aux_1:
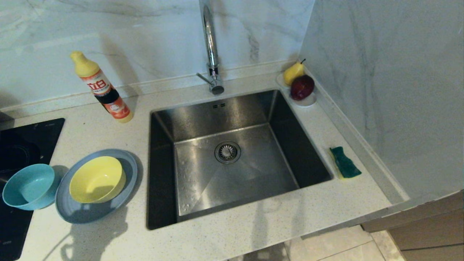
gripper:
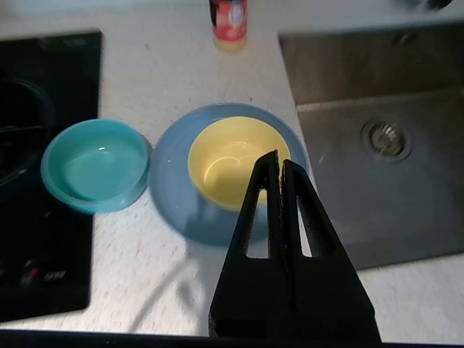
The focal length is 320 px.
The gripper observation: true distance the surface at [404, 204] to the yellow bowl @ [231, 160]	16.4 in
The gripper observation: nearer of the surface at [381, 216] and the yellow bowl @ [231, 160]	the yellow bowl @ [231, 160]
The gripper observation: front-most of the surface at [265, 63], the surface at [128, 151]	the surface at [128, 151]
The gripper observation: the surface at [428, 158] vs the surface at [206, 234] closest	the surface at [206, 234]
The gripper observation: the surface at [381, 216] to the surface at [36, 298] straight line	23.0 in
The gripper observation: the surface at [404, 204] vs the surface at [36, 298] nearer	the surface at [36, 298]
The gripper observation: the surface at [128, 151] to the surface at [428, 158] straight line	24.5 in
